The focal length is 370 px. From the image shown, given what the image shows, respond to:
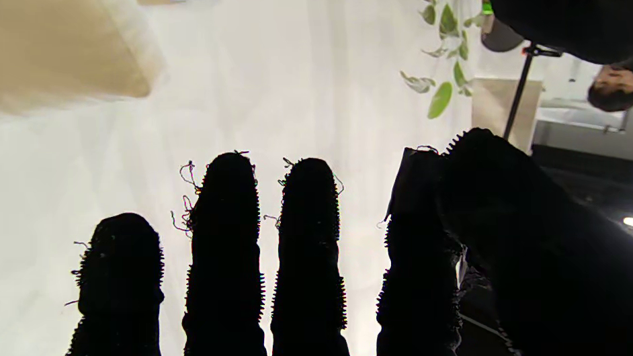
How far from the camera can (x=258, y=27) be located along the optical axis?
519 millimetres

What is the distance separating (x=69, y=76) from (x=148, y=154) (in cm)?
11.3

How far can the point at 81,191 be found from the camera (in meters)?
0.39

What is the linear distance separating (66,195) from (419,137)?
0.74 m

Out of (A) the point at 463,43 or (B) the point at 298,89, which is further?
(A) the point at 463,43

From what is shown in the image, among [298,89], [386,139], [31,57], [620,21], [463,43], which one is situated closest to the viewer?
[620,21]

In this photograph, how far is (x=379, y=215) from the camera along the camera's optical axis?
81.4 cm

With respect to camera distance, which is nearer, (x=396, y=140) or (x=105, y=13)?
(x=105, y=13)

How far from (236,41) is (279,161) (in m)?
0.19

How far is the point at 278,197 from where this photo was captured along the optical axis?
589 mm

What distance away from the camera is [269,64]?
54.2 cm

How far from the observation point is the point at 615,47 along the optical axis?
0.684 feet

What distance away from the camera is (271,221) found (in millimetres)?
587

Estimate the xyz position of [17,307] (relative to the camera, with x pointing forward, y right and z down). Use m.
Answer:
(0.367, -0.320, 0.139)

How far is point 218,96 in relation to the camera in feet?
1.60

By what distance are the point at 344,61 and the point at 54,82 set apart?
0.45 m

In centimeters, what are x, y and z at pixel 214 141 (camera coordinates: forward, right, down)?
(49.2, -13.8, -4.9)

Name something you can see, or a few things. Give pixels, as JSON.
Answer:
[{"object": "person", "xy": [614, 91]}]
